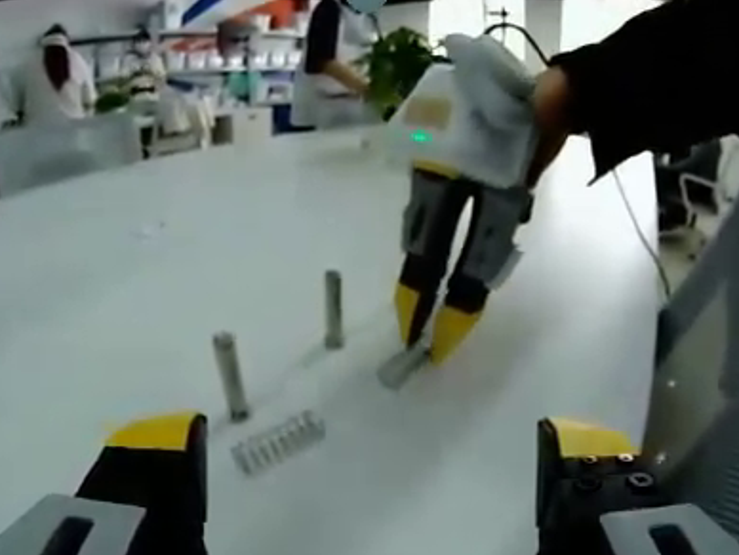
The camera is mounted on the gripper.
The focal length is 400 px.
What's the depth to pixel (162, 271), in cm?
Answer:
39.9 cm.
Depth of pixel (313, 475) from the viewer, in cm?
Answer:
19.4 cm.
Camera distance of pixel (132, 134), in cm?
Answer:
99.4 cm.
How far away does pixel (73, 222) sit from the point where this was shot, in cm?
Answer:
54.0 cm.
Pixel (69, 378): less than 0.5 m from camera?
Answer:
Yes.
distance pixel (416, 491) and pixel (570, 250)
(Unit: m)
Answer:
0.389 m.
